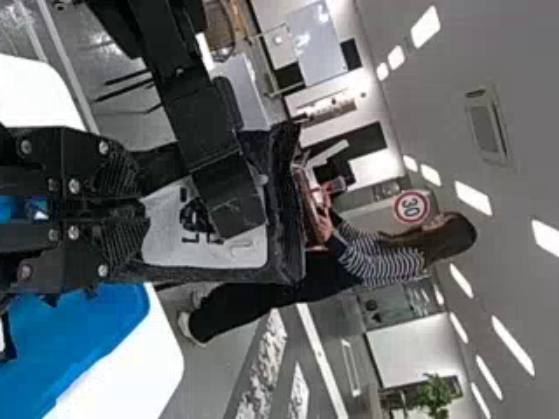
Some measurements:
Prompt: closer to camera: the surface at column 278, row 381 or the surface at column 369, row 137?
Response: surface at column 278, row 381

Prompt: How far back from the lens is the surface at column 444, row 364 in meters? Just the number.
Response: 9.32

Prompt: What's the distance between the surface at column 30, row 27 and the surface at column 502, row 27 in meters? Just the number.
Response: 3.44

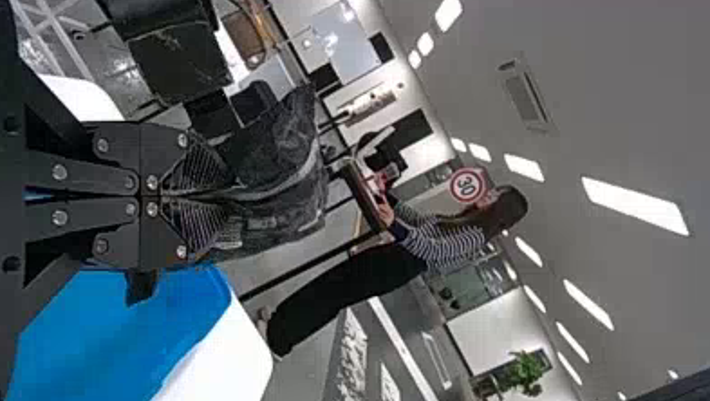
Prompt: closer to camera: the surface at column 360, row 163 or the surface at column 503, row 279?
Response: surface at column 360, row 163

Prompt: How far back from the lens is the surface at column 523, row 387 in meters? Just the number.
Response: 8.71

Prompt: What's the distance between the surface at column 681, row 38 and the surface at column 360, row 163 in meters? Just the number.
Response: 1.89

